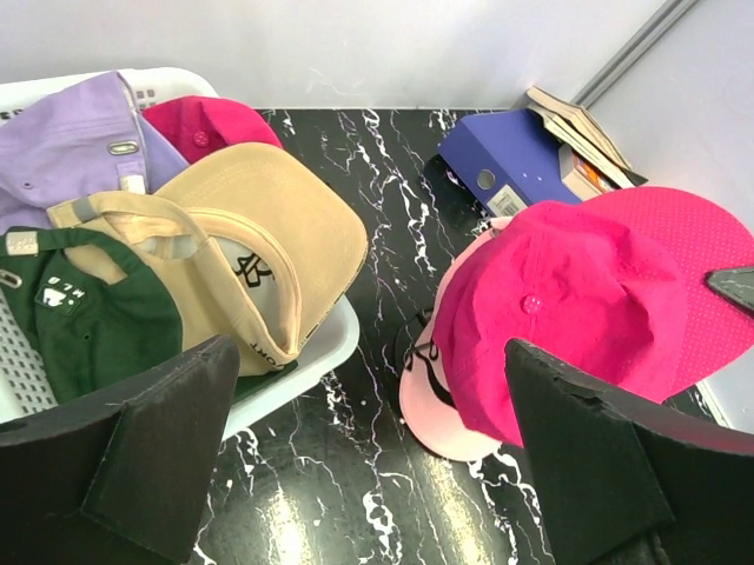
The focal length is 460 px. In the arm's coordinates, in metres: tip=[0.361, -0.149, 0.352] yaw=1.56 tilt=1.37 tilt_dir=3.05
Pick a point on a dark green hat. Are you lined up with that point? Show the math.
Dark green hat: pixel (90, 324)
Spot straight below the gripper: (242, 464)
Gap right in the picture ≈ -0.142 m
Gap up in the picture ≈ 0.089 m
Picture right, in the arm's axes = (cos(yaw), sin(yaw)) = (cos(1.56), sin(1.56)) = (0.011, 1.000)
Picture up, in the arm's axes = (-sin(yaw), cos(yaw)) = (-1.000, 0.011)
Move = gap right × picture right + gap up × picture up = -0.142 × (0.011, 1.000) + 0.089 × (-1.000, 0.011) = (-0.091, -0.141) m
New position = tip + move = (0.361, -0.149) + (-0.091, -0.141) = (0.270, -0.290) m
Distance to move = √((-0.091)² + (-0.141)²) = 0.168 m
Lined up (within 0.02 m)? 0.168 ≥ 0.02, so no
